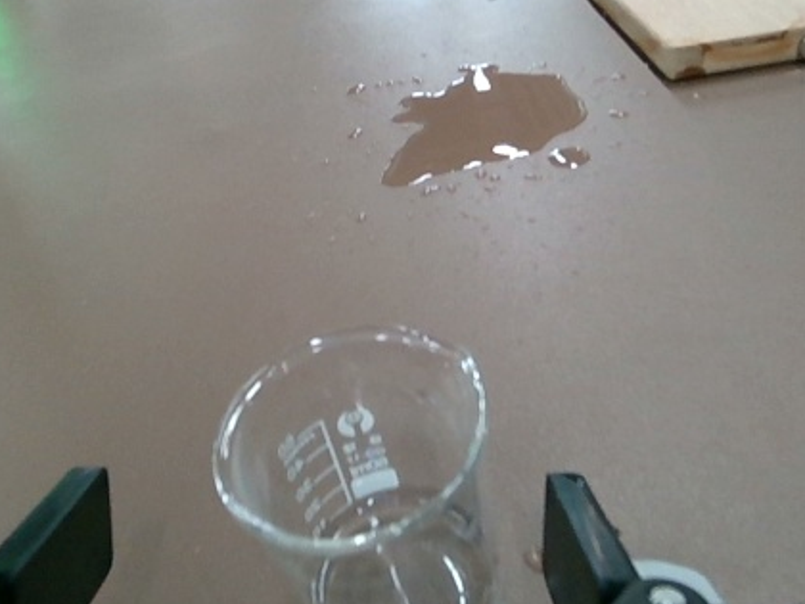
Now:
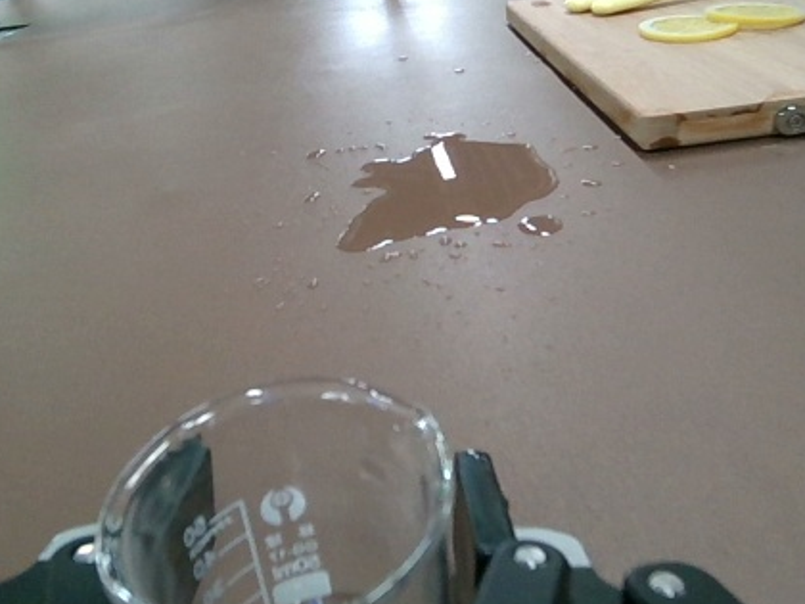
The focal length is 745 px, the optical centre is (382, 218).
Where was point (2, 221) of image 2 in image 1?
[70, 163]
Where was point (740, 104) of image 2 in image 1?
[765, 31]
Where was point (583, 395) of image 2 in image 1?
[604, 316]
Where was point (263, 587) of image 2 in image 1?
[343, 481]
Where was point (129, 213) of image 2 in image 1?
[185, 153]
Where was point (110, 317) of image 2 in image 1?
[180, 252]
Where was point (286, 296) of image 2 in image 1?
[337, 229]
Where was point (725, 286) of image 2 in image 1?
[738, 214]
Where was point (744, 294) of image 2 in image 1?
[755, 221]
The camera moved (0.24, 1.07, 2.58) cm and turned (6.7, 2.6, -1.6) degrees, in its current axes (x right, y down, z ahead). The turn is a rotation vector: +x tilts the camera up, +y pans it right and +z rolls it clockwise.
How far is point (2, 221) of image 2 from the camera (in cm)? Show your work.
Match in image 1: (70, 163)
Lens distortion: small
Without the rotation = (70, 163) rotated by (-6.7, -2.6, 1.6) degrees = (31, 241)
Disparity in x = 31 - 2 = 29 px
Pixels from centre = 31 - 382 = -351 px
Depth = (focal length · move right - pixels from centre · move ahead) / disparity = (745 · 0.24 - (-351) · 2.58) / 29 = (178.8 - (-905.58)) / 29 = 1084.38 / 29 = 37.4 cm
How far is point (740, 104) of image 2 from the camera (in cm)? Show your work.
Match in image 1: (765, 31)
Lens distortion: small
Without the rotation = (765, 31) rotated by (-6.7, -2.6, 1.6) degrees = (719, 134)
Disparity in y = 134 - 104 = 30 px
Pixels from centre = 134 - 218 = -84 px
Depth = (focal length · move down - pixels from centre · move ahead) / disparity = (745 · 1.07 - (-84) · 2.58) / 30 = (797.15 - (-216.72)) / 30 = 1013.87 / 30 = 33.8 cm
